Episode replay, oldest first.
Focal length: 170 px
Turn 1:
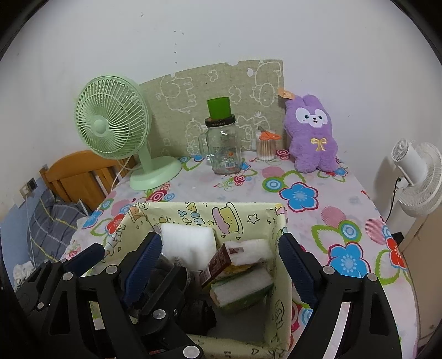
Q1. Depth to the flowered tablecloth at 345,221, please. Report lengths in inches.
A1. 9.5 in

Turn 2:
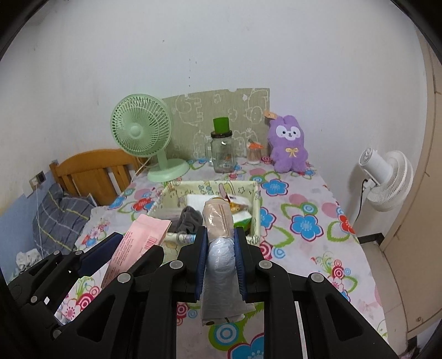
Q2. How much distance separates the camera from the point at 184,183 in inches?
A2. 14.5 in

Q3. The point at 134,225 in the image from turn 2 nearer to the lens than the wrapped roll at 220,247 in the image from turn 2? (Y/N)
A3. N

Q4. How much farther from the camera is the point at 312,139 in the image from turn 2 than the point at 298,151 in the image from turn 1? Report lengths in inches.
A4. 9.6 in

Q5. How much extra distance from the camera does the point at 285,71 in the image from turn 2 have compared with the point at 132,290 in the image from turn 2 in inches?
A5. 17.0 in

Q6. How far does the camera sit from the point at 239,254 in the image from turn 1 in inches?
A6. 5.2 in

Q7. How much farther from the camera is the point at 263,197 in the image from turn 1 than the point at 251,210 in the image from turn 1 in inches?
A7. 6.2 in

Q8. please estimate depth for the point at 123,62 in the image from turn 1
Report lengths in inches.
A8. 14.9 in

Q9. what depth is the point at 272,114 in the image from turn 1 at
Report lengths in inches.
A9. 17.9 in

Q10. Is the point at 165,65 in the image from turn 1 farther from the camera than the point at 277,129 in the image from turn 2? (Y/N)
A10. N

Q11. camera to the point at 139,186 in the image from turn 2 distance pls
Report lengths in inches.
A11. 23.1 in

